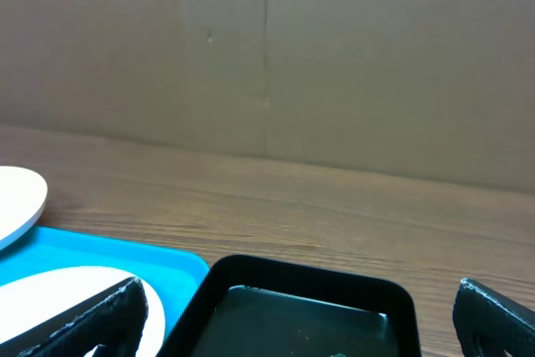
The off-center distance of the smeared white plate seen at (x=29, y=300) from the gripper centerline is 24.0 cm left.
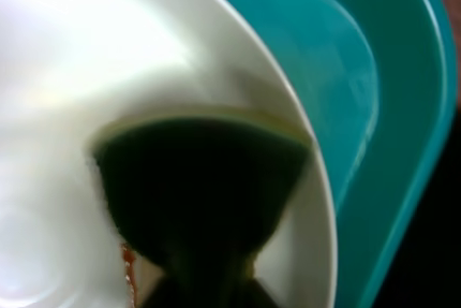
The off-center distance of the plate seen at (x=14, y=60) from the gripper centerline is 5.9 cm left.
